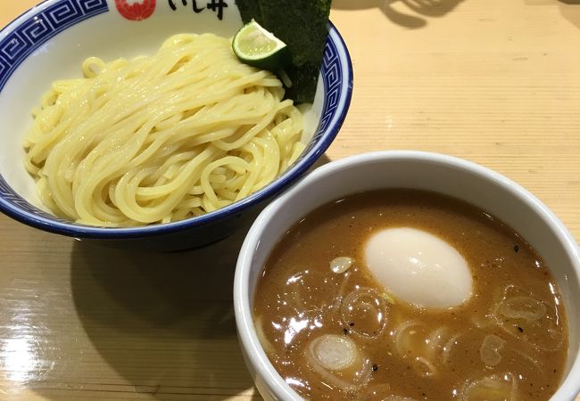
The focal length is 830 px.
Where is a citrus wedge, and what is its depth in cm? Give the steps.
Position in the image: (259, 47)
Edge pixels: (236, 33), (285, 63)
Apparent size = sqrt((285 - 236)^2 + (63 - 33)^2) = 57 px
Physical size: about 3.6 cm
Depth = focal length * physical size / apparent size = 830 * 3.6 / 57 = 52.4 cm
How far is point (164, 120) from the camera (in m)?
0.496
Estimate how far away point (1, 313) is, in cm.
46.8
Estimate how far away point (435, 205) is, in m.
0.419
